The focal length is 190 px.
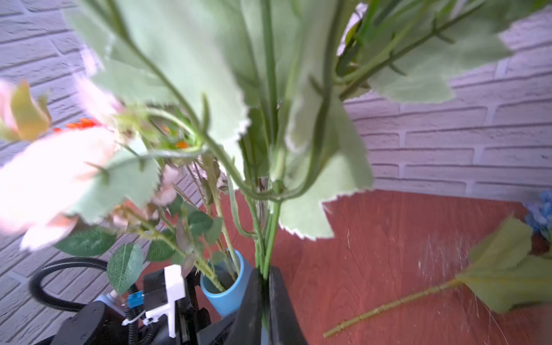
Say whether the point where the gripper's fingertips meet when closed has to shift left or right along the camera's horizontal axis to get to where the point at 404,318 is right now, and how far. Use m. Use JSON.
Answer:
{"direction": "right", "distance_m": 0.243}

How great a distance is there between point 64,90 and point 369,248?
92.1cm

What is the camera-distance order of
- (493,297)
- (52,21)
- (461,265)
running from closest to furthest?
1. (493,297)
2. (461,265)
3. (52,21)

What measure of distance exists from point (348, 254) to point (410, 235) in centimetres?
14.2

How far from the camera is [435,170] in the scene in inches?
19.31

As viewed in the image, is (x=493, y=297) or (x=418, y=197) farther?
(x=418, y=197)

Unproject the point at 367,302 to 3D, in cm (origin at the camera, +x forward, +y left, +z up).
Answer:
(37.7, -19.7, -24.2)

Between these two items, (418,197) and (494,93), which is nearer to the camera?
(494,93)

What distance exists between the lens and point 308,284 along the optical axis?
44.0cm

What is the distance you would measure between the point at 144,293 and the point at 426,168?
0.635 meters

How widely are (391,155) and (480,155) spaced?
0.553ft

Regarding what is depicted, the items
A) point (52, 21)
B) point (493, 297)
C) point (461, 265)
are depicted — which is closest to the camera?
point (493, 297)

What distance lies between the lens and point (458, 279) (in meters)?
0.348

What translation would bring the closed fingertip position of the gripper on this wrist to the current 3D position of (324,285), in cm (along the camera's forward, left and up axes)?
(33.3, -12.7, -18.8)

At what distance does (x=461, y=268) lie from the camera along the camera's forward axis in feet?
1.200

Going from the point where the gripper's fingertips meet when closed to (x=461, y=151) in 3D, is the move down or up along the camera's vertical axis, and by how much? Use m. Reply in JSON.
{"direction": "up", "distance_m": 0.090}

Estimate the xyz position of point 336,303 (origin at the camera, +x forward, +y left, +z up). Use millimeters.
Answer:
(395, -142, -255)

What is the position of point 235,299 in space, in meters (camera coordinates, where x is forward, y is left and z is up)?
(0.285, 0.046, -0.178)

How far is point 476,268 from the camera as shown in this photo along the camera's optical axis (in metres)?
0.332

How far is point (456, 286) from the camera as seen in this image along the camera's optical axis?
34.7 cm

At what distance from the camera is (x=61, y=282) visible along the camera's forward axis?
566 mm

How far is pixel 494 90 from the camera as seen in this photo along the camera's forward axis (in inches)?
14.42

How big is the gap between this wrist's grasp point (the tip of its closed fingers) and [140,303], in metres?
0.242

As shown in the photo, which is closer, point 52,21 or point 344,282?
point 344,282

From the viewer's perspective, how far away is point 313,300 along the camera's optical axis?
0.413m
